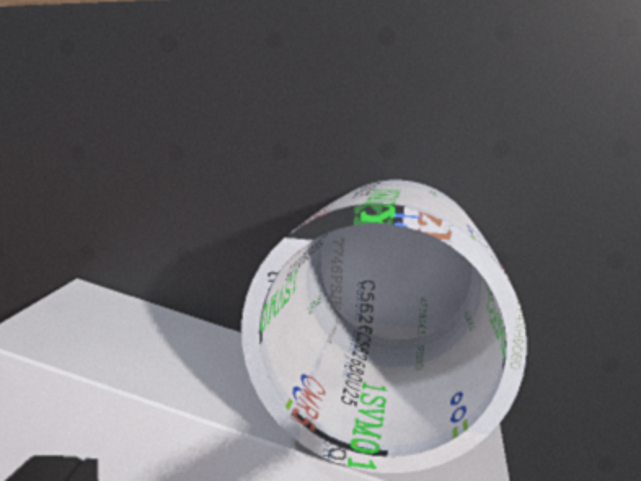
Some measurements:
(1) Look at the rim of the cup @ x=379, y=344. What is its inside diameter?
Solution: ~7 centimetres
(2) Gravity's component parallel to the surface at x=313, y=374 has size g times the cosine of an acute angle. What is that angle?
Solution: ~5 degrees
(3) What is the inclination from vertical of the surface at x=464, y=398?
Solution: ~4 degrees
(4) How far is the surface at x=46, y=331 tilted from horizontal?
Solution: ~90 degrees
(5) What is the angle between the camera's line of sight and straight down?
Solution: ~19 degrees
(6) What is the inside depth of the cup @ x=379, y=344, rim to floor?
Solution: ~6 centimetres
